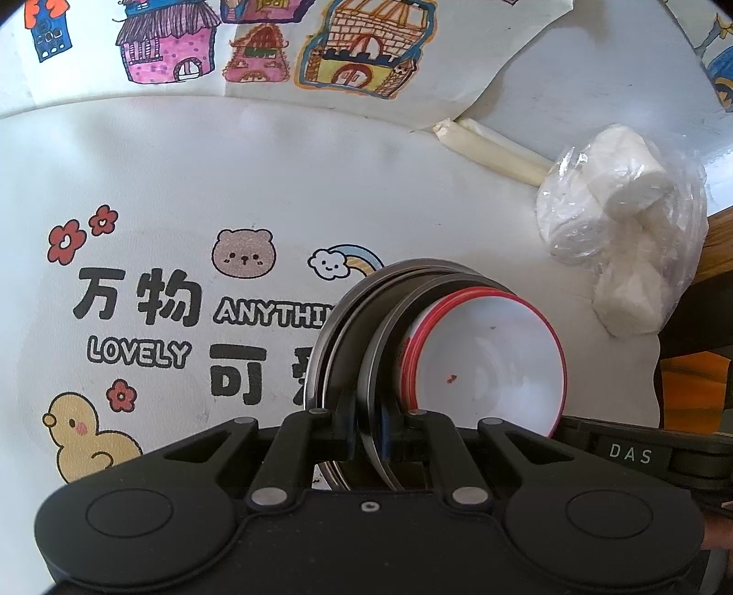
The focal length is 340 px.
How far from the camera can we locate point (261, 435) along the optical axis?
92 millimetres

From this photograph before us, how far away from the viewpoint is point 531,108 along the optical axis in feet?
0.779

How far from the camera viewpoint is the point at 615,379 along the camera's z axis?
300mm

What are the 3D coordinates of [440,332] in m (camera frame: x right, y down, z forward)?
(0.033, 0.008, 0.161)

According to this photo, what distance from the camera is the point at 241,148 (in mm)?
204

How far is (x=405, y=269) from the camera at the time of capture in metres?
0.188

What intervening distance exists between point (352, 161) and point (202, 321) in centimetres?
15.3

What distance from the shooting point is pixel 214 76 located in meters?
0.188

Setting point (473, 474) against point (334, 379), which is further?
point (334, 379)

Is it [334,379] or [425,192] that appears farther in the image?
[425,192]

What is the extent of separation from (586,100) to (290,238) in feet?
0.924

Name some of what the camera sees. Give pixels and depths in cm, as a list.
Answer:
- steel bowl (390,339): 14.8 cm
- wide steel plate (339,321): 16.9 cm

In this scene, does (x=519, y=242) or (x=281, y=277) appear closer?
(x=281, y=277)

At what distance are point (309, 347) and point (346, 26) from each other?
21.2cm

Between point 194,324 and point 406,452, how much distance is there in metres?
0.139

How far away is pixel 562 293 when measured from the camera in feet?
0.948

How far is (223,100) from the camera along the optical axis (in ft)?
0.674

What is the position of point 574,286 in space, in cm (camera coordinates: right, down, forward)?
(20.5, -3.0, 29.9)
